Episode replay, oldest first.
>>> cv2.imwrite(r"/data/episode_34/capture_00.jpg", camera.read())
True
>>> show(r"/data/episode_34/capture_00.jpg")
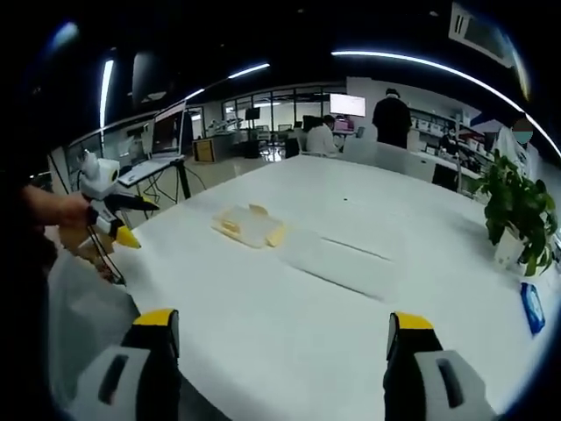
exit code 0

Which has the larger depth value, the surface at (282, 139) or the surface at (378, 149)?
the surface at (282, 139)
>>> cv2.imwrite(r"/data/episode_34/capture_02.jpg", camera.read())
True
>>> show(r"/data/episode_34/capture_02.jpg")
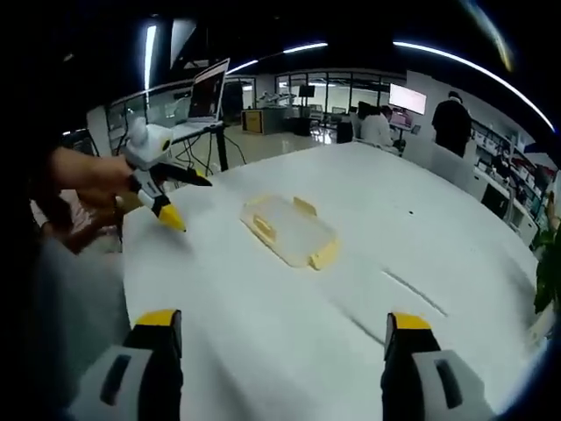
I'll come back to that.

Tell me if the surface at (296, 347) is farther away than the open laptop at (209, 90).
no
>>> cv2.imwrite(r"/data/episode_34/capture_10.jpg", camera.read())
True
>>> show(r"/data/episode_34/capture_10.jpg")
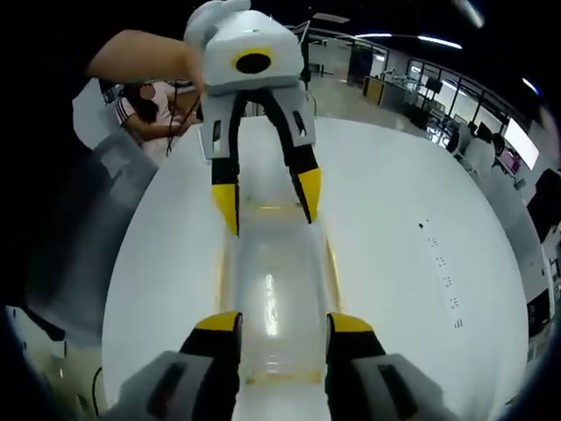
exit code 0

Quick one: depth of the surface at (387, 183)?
0.37 m
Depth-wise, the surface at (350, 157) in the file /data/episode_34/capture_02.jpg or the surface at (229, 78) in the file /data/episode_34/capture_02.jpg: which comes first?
the surface at (350, 157) in the file /data/episode_34/capture_02.jpg
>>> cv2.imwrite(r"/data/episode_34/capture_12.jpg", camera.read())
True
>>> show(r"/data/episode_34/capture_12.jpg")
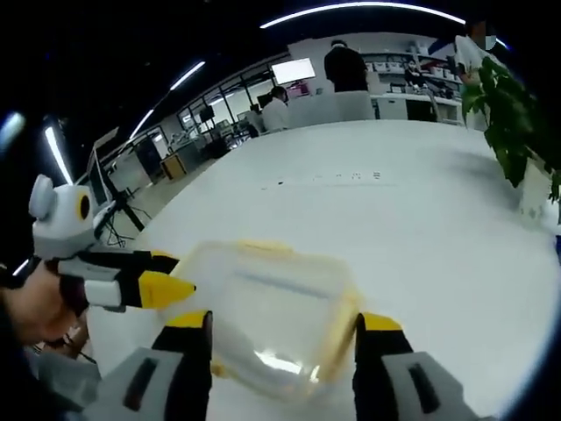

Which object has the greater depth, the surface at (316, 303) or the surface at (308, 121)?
the surface at (308, 121)
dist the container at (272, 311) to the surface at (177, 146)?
5.78 m
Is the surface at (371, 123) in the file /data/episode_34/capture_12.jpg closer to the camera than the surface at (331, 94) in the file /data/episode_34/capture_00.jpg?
yes
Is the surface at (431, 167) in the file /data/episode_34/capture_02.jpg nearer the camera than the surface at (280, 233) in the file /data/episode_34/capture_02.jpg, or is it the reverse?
the surface at (280, 233) in the file /data/episode_34/capture_02.jpg
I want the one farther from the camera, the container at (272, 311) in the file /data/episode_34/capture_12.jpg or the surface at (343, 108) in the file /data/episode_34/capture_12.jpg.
the surface at (343, 108) in the file /data/episode_34/capture_12.jpg
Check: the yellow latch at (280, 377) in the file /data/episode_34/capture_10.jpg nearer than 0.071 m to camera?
no
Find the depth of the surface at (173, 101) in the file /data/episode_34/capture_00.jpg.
4.32 m
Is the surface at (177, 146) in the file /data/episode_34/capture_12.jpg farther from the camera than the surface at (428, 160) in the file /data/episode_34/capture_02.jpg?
yes
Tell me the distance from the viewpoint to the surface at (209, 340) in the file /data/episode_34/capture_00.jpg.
0.20 m
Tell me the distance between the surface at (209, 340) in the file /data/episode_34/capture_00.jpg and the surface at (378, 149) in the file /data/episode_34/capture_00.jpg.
1.18 m
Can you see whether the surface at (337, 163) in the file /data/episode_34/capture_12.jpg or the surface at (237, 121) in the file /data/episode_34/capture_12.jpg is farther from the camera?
the surface at (237, 121) in the file /data/episode_34/capture_12.jpg
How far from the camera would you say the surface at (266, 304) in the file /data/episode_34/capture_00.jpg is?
0.26 m
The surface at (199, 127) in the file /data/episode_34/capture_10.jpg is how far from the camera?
0.53 m
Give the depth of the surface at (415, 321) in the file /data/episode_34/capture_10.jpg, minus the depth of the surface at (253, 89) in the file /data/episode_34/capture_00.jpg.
-4.75 m
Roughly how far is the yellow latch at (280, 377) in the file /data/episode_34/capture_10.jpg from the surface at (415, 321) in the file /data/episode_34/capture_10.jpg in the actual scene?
0.20 m
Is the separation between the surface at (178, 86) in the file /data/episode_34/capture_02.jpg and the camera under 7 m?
yes
